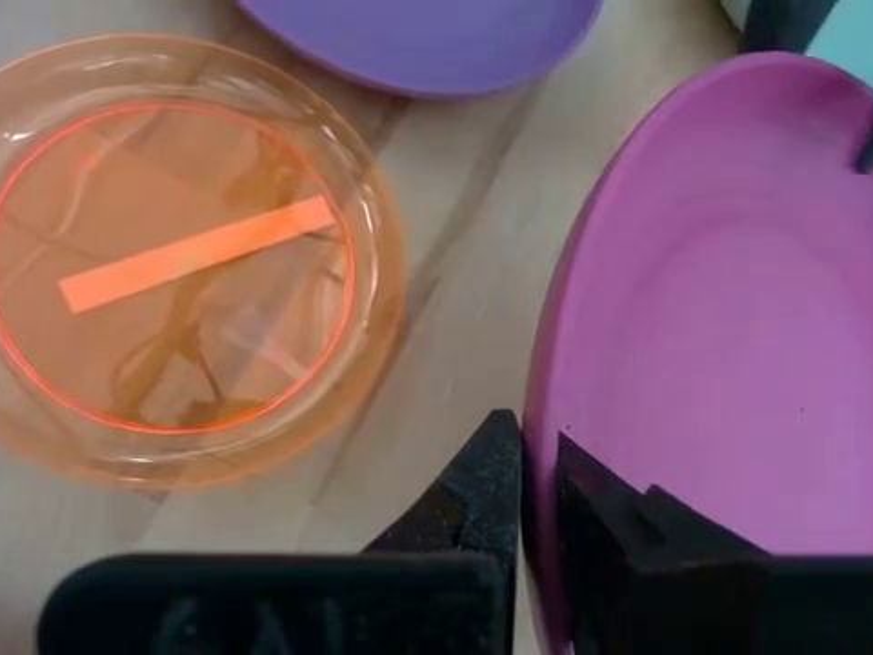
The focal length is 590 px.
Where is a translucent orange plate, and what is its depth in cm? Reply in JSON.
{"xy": [144, 255], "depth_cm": 20.5}
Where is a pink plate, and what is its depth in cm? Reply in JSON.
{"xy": [775, 366], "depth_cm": 15.1}
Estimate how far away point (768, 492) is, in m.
0.146
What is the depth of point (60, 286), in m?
0.194
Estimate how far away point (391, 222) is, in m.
0.241
